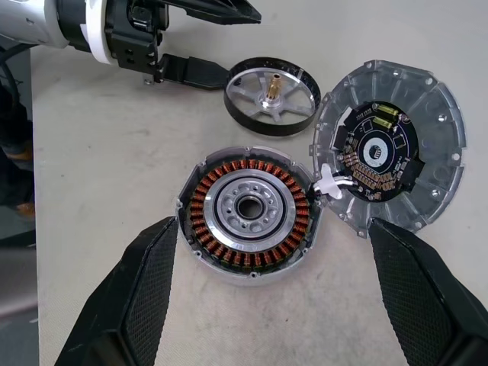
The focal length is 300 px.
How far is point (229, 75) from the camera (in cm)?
27.5
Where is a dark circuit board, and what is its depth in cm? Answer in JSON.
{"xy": [377, 140], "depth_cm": 15.6}
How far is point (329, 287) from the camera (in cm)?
19.1
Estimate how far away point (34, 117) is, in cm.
25.6
